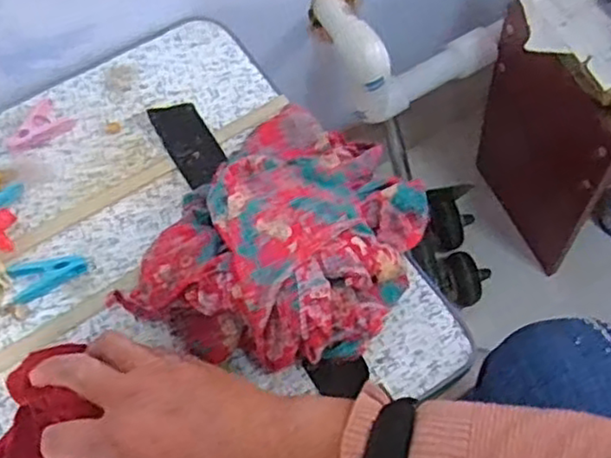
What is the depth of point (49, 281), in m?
0.50
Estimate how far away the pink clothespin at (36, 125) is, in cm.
56.4
